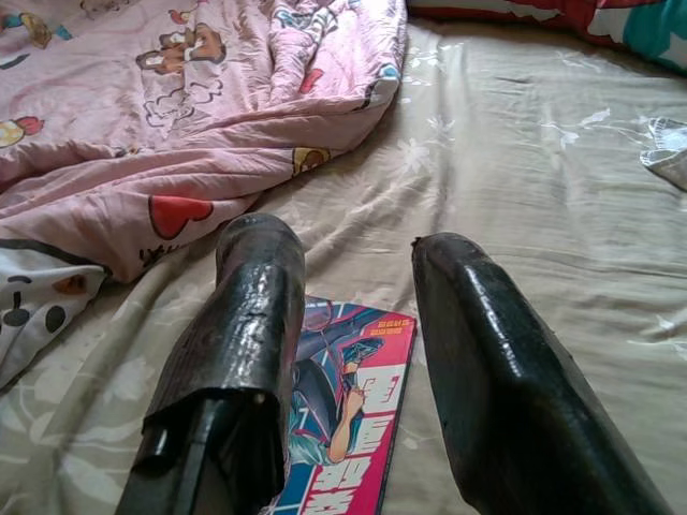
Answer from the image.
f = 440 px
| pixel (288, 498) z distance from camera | 30.6cm |
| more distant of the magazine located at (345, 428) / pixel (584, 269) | pixel (584, 269) |
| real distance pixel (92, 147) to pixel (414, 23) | 71.6cm |
